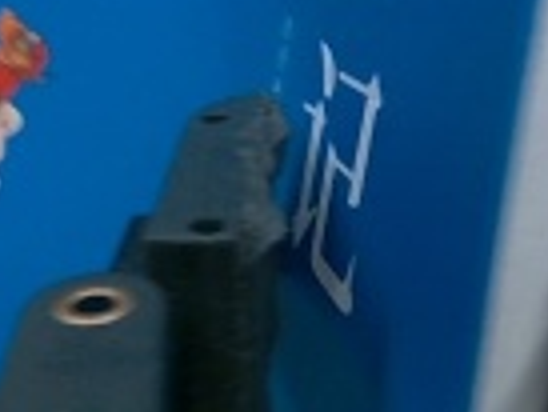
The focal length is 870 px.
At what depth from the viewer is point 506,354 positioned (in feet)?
0.257

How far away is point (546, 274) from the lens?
77 mm

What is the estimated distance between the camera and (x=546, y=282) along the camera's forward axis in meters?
0.078

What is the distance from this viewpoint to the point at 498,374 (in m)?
0.079

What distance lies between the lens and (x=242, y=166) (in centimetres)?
9.7

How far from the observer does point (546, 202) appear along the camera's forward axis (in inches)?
2.96

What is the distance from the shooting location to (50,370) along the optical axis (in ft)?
0.224

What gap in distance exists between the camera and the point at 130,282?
79mm

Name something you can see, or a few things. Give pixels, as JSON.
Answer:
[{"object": "blue cover", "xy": [146, 14]}]
